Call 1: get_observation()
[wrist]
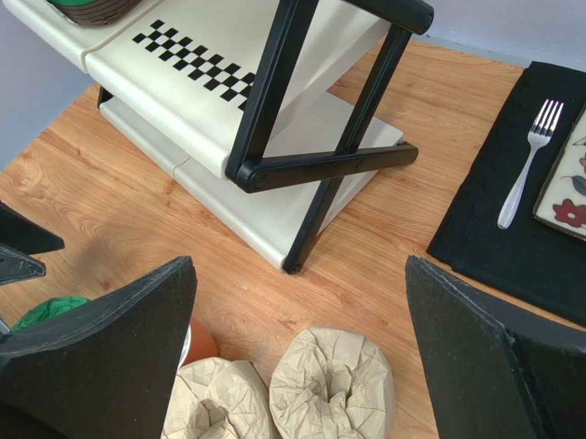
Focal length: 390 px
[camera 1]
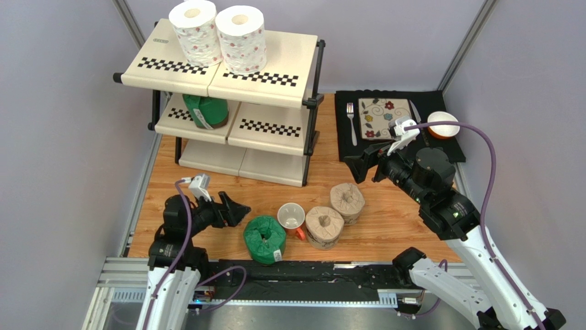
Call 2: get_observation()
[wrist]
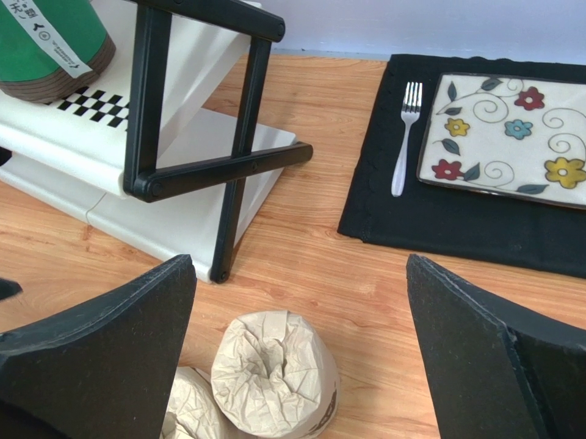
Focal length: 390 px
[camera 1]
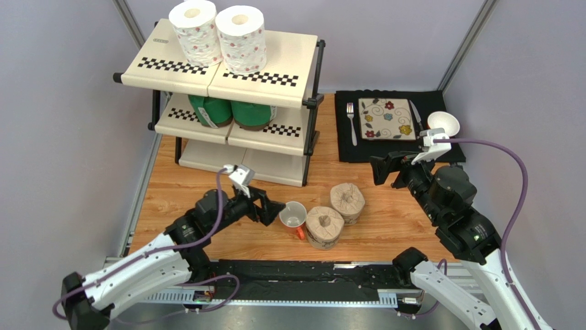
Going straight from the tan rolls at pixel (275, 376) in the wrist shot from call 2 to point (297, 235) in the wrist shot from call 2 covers 224 millimetres.
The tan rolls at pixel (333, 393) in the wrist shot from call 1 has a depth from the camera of 326 millimetres.
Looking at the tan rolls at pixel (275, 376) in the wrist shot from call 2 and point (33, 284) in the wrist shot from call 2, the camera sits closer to the tan rolls at pixel (275, 376) in the wrist shot from call 2.
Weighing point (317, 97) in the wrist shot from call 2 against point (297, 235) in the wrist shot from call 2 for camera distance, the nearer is point (297, 235) in the wrist shot from call 2.
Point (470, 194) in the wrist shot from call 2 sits 499 millimetres from the camera.
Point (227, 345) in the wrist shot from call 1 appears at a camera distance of 465 millimetres.
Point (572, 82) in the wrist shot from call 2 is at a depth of 546 millimetres.
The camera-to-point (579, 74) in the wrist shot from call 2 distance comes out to 565 millimetres.
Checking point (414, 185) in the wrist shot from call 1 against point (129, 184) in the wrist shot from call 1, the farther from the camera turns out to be point (129, 184) in the wrist shot from call 1.
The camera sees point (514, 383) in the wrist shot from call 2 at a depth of 70 millimetres.
